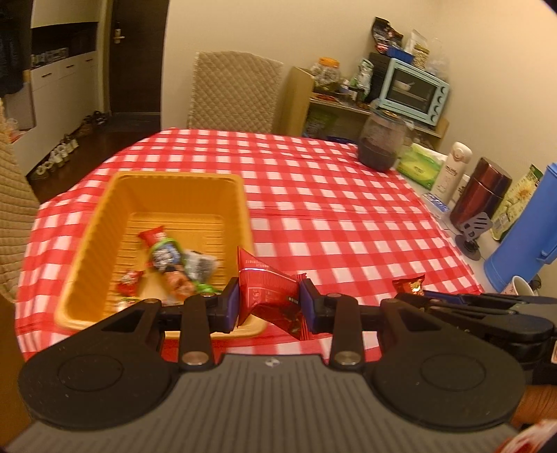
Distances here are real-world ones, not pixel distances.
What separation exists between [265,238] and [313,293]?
29.2 centimetres

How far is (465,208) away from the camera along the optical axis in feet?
1.75

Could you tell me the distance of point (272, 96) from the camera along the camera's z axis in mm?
1195

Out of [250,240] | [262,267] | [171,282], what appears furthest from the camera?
[250,240]

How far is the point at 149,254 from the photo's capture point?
0.31 metres

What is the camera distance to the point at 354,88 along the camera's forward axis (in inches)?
44.40

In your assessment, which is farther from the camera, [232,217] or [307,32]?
[307,32]

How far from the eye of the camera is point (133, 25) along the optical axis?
2.03 meters

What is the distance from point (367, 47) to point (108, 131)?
8.422 ft

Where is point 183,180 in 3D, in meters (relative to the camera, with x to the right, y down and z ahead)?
(-0.137, -0.062, 0.388)

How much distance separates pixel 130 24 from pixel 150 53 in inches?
19.84

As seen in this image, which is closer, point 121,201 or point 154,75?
point 121,201

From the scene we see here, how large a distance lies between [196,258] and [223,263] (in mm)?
44

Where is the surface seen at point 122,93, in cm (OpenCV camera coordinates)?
(-184.6, -156.1, 254.0)

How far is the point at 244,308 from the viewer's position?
0.13m

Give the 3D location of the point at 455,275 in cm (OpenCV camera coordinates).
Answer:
(36.7, 11.0, 41.3)

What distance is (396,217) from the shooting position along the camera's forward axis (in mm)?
522

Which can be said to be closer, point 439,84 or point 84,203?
point 84,203

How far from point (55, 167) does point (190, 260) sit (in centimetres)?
223.8

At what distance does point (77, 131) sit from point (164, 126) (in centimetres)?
153.6

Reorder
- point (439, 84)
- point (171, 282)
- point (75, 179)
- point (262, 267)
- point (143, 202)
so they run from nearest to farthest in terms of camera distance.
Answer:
point (262, 267) < point (171, 282) < point (143, 202) < point (439, 84) < point (75, 179)

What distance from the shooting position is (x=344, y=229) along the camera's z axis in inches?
18.11

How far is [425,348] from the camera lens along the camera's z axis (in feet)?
0.19
